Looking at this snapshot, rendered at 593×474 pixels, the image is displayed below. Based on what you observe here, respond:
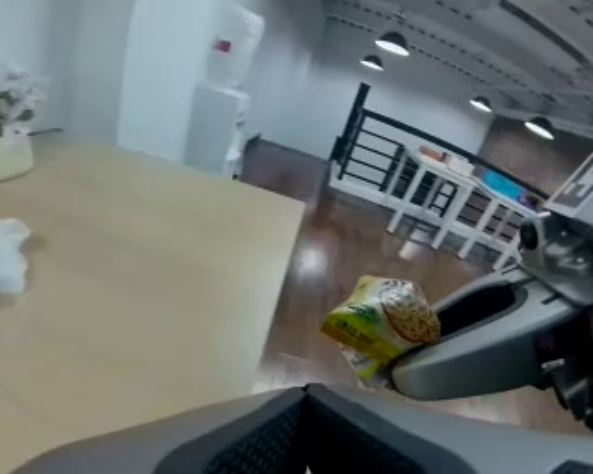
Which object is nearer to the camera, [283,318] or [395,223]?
[283,318]

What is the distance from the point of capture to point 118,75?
820 mm

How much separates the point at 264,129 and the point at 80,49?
11.543 ft

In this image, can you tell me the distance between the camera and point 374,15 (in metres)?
4.408

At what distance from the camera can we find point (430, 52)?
455.4cm

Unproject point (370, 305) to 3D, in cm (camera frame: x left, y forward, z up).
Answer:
(-3.8, 13.9, -3.5)

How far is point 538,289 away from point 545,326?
40 mm

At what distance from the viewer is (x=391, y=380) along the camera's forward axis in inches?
5.40

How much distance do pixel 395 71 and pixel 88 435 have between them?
6179 mm

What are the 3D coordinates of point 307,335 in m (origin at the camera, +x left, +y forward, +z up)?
(-0.052, 1.269, -0.464)

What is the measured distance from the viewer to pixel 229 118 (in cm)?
151.3

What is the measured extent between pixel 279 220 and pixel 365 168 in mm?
2979

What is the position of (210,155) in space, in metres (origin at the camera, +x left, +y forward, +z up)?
(0.511, 1.622, 0.494)

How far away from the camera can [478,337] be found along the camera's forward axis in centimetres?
12.2

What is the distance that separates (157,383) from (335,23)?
6.125m

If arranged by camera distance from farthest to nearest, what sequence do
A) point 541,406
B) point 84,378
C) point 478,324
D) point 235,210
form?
point 541,406 > point 235,210 > point 84,378 > point 478,324

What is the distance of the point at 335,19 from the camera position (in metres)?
4.555

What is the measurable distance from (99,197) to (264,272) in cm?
30.0

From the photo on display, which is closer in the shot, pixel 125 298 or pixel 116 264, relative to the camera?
pixel 125 298

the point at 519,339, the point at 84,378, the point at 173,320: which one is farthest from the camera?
the point at 173,320

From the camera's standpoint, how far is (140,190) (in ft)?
1.508

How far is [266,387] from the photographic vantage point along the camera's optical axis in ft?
3.232

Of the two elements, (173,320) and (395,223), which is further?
(395,223)
